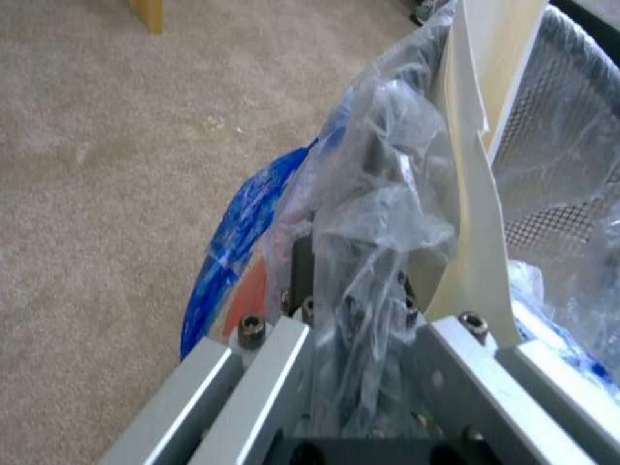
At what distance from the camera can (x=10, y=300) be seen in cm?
35.0

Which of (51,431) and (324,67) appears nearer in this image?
(51,431)

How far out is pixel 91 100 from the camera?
1.819 feet

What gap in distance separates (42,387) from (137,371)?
0.09 m

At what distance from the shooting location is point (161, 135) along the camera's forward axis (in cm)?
56.8

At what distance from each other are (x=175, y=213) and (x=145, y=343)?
167 mm

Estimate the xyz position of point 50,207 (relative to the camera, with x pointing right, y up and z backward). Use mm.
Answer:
(-355, 25, -423)

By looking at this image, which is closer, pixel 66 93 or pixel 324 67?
pixel 66 93

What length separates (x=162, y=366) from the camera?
368 millimetres

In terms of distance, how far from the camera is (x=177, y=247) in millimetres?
458

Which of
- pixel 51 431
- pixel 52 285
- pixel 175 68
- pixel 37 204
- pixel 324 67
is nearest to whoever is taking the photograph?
pixel 51 431

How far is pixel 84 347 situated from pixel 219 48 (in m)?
0.64

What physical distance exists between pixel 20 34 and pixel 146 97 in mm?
238

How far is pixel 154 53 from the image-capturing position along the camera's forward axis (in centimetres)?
69.8

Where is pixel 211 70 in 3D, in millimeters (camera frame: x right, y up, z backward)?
(-234, 286, -739)

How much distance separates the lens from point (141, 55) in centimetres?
67.8

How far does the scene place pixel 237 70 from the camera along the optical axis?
78.0 centimetres

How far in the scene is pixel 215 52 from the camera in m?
0.79

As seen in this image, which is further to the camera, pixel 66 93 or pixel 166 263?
pixel 66 93

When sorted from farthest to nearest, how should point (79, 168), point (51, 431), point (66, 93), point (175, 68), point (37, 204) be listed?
point (175, 68)
point (66, 93)
point (79, 168)
point (37, 204)
point (51, 431)

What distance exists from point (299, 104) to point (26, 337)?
626 millimetres

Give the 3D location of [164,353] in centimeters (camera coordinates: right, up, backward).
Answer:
(-17.6, -11.0, -37.6)
